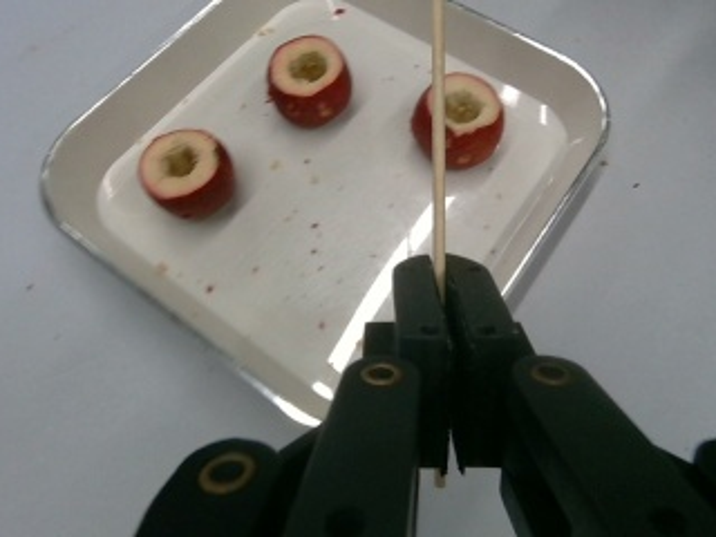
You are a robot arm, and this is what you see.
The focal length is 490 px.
Q1. Report the point-to-point distance between the white tray near (95,128) and the spot at (146,354). (in centimeters) Just the number.
A1. 8.2

Q2. Of the spot at (399,412) and the white tray near (95,128), which is a longer way from the camera?
A2. white tray near (95,128)

Q3. How far back from the lens is the spot at (390,213) in centimeters? Just the number.
A3. 16.7

Q4. From where this photo was taken, how far away is the spot at (146,354) in centimeters? Just the number.
A4. 15.7

Q5. How far would I have to move to get from the spot at (605,399) to the spot at (585,285) in a straight line in centimeters? Just the number.
A5. 10.4

Q6. Tell me the distance between the spot at (390,213) and the spot at (39,444). (in centimeters) Just the number.
A6. 12.9

